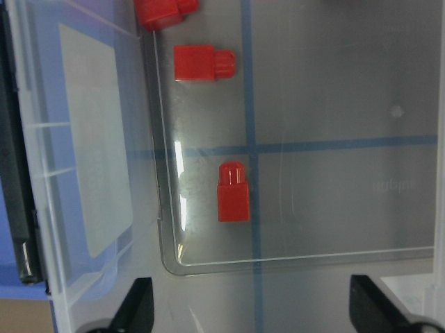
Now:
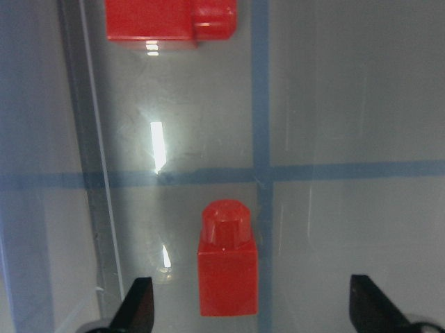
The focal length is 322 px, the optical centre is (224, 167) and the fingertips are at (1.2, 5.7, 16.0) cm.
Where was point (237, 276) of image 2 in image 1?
[237, 198]
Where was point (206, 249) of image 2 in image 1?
[221, 184]
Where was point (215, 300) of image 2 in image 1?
[226, 212]
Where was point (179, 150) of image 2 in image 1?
[206, 137]
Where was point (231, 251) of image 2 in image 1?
[234, 185]
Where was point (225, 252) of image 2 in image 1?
[231, 185]
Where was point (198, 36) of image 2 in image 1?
[217, 77]
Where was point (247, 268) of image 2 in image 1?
[243, 194]
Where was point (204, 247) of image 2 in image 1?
[220, 184]
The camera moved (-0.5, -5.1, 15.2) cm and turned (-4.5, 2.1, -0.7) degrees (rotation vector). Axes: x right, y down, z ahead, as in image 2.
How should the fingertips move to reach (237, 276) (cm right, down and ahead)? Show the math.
Same point in image 1: (237, 198)
Lens distortion: small
With the camera's turn undone = (237, 198) rotated by (4.5, -2.1, 0.7) degrees = (225, 173)
Disparity in y = 173 - 276 = -103 px
Pixels from centre = 173 - 167 = 6 px
Depth = (focal length * move down - pixels from centre * move ahead) / disparity = (322 * (-5.1) - 6 * 15.2) / (-103) = (-1642.2 - 91.2) / (-103) = -1733.4 / (-103) = 16.8 cm
Right of the camera = (x - centre x) * depth / focal length = (237 - 224) * 16.8 / 322 = 0.7 cm
Down from the camera = (y - centre y) * depth / focal length = (276 - 167) * 16.8 / 322 = 5.7 cm
From the fingertips = (right, down, depth) - fingertips = (0.7, 5.7, 16.8) - (1.2, 5.7, 16.0) = (-0.5, 0.0, 0.8) cm
Between the fingers? maybe
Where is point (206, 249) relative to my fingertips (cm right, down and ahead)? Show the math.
Same point in image 1: (221, 184)
Lens distortion: small
With the camera's turn undone = (221, 184) rotated by (4.5, -2.1, 0.7) degrees = (209, 159)
Disparity in y = 159 - 249 = -90 px
Pixels from centre = 159 - 167 = -8 px
Depth = (focal length * move down - pixels from centre * move ahead) / disparity = (322 * (-5.1) - (-8) * 15.2) / (-90) = (-1642.2 - (-121.6)) / (-90) = -1520.6 / (-90) = 16.9 cm
Right of the camera = (x - centre x) * depth / focal length = (206 - 224) * 16.9 / 322 = -0.9 cm
Down from the camera = (y - centre y) * depth / focal length = (249 - 167) * 16.9 / 322 = 4.3 cm
From the fingertips = (right, down, depth) - fingertips = (-0.9, 4.3, 16.9) - (1.2, 5.7, 16.0) = (-2.1, -1.4, 0.9) cm
Between the fingers? maybe
